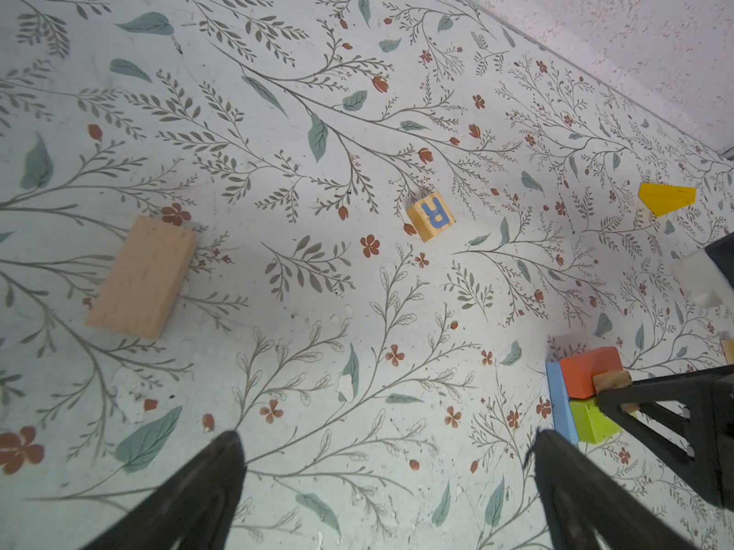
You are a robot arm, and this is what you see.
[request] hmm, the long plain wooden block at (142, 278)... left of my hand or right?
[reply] left
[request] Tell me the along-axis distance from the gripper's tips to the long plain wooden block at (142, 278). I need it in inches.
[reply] 3.4 inches
